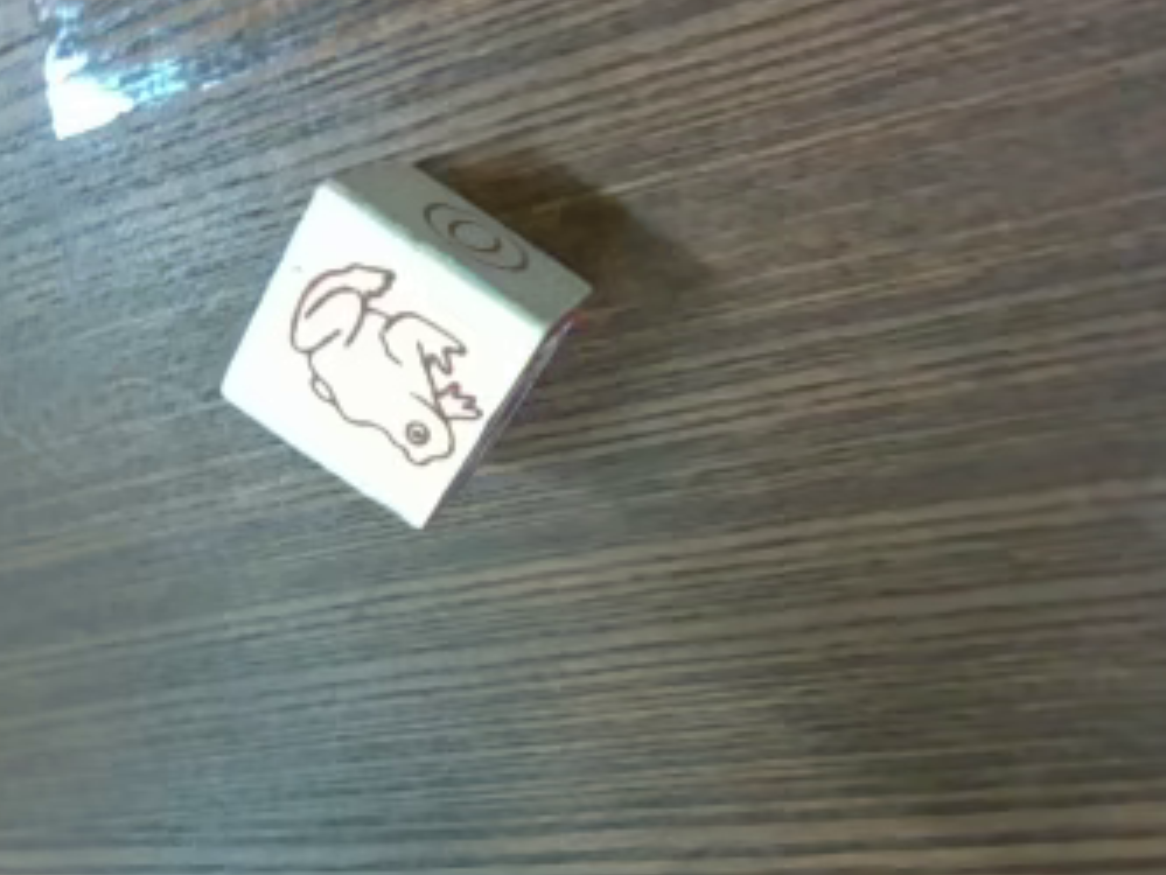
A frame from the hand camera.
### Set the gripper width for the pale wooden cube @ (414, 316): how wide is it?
Maybe 1.2 inches.

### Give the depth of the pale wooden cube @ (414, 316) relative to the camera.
Roughly 5.0 inches from the viewpoint.

